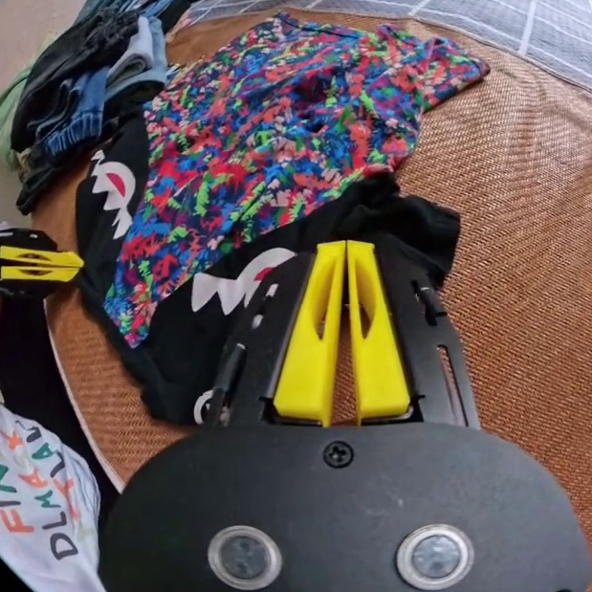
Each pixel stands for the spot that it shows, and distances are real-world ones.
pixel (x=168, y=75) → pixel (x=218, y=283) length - 0.47 m.
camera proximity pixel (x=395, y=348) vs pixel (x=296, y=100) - Pixel (x=395, y=348).
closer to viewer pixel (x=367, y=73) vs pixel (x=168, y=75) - Pixel (x=367, y=73).
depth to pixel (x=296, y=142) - 0.25 m.
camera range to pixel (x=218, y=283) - 0.24 m.
